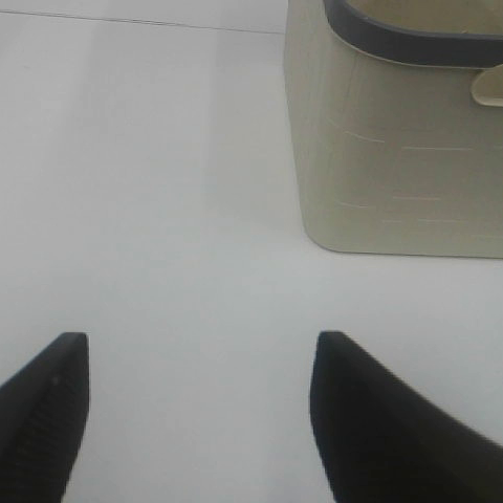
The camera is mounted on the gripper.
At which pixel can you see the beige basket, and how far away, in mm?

x=410, y=157, 365 millimetres

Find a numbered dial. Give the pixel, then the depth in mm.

This photo doesn't show any numbered dial.

